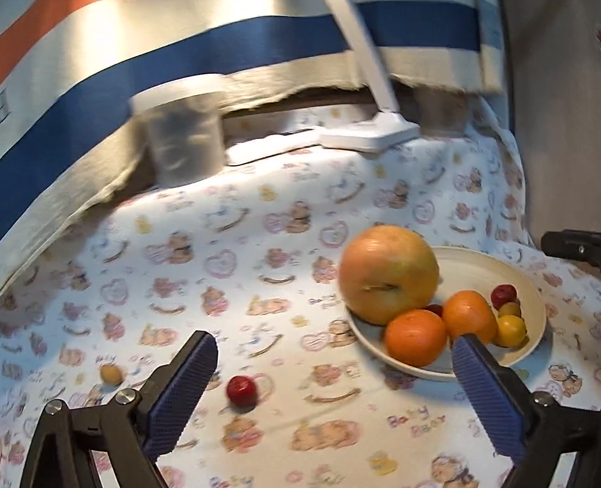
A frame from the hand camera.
> Estimate how far the cloth at [286, 228] lies from the spot at [412, 256] in the physical scene. I need it in centimeters.
Best guess: 14.9 centimetres.
> i need the depth for the small red fruit at [241, 391]
I need it in centimeters.
Estimated at 20.1 centimetres.
> Compute the depth of the cloth at [286, 228] in camera coordinates. I need it in centimeters.
32.1 centimetres from the camera.
> How distant is the tiny yellow fruit at [111, 373] from the small red fruit at [241, 391]? I need it in centimeters.
Approximately 14.4 centimetres.
